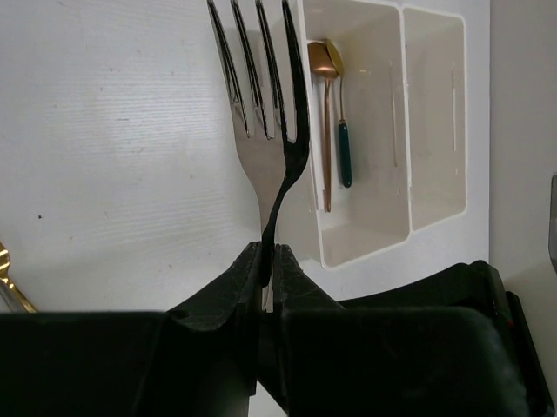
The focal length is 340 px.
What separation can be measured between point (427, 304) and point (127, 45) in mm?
319

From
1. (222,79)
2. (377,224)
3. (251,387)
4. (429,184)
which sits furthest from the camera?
(429,184)

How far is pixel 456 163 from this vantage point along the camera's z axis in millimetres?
484

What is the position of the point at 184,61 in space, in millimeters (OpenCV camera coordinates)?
(-95, -150, 333)

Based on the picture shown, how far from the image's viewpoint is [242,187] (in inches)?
15.07

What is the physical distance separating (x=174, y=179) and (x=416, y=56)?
0.40m

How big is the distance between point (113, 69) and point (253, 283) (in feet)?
0.94

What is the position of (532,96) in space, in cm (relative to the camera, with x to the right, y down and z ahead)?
(47.2, -21.9, 63.3)

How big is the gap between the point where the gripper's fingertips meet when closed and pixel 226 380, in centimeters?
9.1

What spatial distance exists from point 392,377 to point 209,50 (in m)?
0.37

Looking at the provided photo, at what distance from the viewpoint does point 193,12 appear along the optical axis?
1.093ft

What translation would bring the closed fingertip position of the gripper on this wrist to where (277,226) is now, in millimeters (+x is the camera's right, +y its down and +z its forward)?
(1, 0, 268)

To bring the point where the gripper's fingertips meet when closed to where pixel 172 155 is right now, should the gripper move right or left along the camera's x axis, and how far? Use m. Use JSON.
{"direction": "left", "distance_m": 0.101}

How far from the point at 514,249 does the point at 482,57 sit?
39.8 cm

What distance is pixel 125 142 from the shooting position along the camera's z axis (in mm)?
310

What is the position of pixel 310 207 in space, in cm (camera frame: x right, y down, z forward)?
(2.9, -0.6, 34.1)

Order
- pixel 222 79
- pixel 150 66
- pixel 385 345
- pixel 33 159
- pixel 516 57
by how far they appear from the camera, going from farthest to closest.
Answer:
1. pixel 516 57
2. pixel 222 79
3. pixel 150 66
4. pixel 33 159
5. pixel 385 345

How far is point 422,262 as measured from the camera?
60.0cm

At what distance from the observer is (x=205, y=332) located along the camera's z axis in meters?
0.04

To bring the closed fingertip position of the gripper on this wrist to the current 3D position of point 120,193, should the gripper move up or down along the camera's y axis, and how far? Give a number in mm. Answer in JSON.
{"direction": "up", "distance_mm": 35}

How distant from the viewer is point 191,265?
0.36 metres

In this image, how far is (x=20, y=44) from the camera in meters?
0.26

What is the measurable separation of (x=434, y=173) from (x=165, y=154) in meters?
0.39

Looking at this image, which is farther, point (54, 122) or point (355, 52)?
point (355, 52)

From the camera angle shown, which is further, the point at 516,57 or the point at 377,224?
the point at 516,57

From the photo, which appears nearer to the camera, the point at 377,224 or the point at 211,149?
the point at 211,149

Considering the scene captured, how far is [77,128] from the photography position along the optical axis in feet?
0.94
